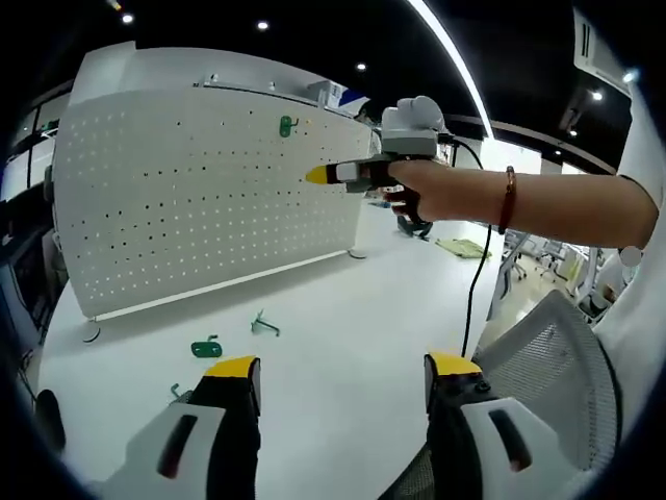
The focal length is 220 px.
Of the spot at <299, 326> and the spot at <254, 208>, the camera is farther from the spot at <254, 208>.
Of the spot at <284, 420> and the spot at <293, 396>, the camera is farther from the spot at <293, 396>.
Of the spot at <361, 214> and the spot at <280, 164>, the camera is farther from the spot at <361, 214>.
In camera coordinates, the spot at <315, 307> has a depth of 386 mm.
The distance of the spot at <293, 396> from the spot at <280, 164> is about 391 mm.
